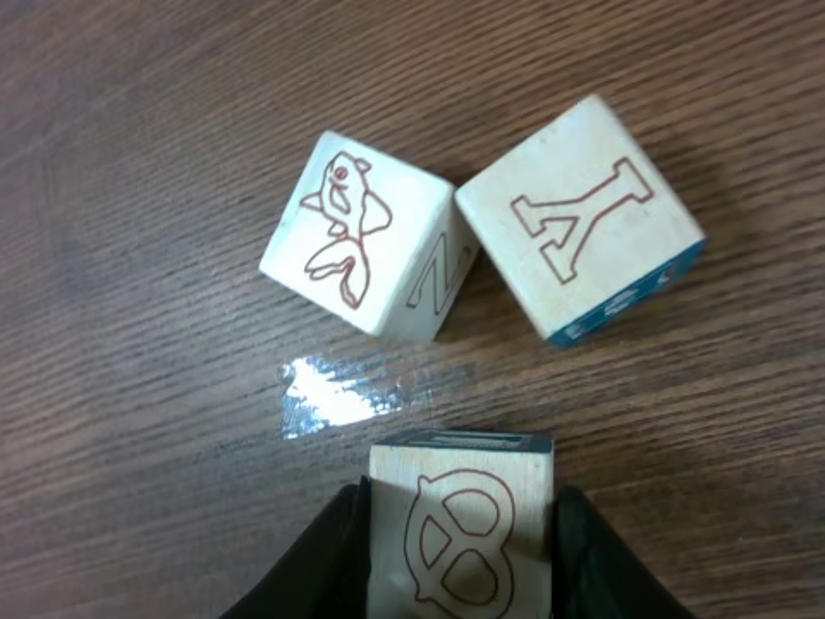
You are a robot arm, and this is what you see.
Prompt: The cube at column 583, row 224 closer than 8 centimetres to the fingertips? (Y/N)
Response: Y

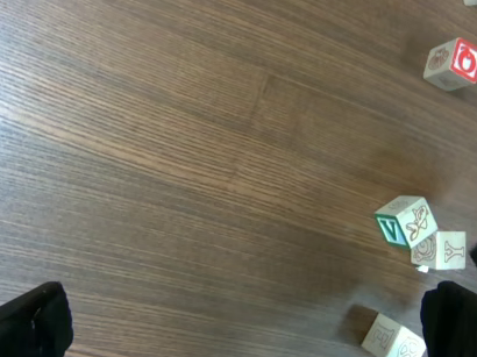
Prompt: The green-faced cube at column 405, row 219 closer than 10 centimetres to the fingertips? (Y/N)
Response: N

